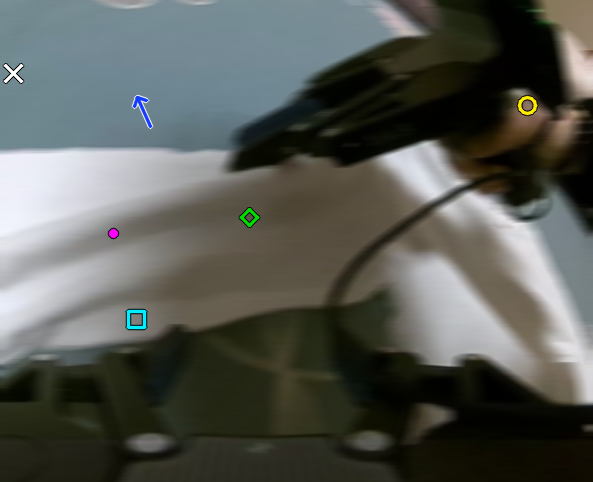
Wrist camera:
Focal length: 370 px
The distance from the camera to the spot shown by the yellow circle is 8.5 inches.
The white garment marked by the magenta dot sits 7.1 inches from the camera.
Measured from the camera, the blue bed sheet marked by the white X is 6.9 inches away.
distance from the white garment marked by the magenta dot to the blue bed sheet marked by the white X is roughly 5.6 inches
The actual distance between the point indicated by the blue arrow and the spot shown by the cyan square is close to 6.0 inches.
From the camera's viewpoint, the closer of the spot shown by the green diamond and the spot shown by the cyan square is the spot shown by the cyan square.
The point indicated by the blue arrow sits 8.9 inches from the camera.
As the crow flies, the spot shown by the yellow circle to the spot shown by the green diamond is 8.3 inches.
